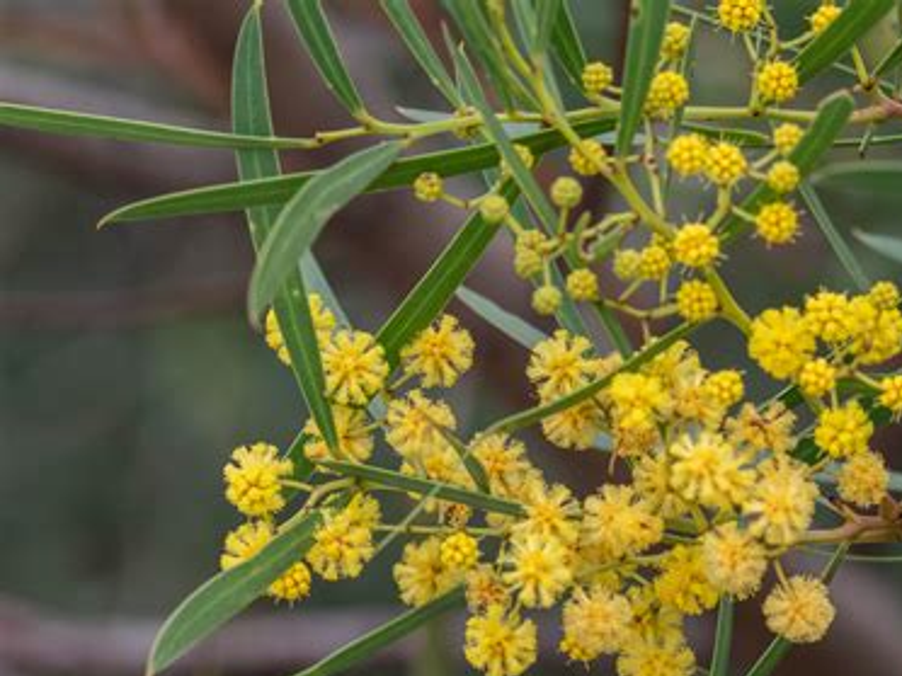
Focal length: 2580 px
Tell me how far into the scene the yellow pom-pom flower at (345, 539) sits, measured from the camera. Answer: 0.338 m
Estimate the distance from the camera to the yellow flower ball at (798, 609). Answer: 0.339 m
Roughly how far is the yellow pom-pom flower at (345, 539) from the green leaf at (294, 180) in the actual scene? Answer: 0.047 m
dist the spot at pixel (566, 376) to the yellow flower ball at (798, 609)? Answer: 0.043 m
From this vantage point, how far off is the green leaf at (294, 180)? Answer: 0.337 m
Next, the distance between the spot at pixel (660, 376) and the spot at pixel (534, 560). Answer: 0.029 m
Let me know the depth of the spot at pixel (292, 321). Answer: 0.340 m
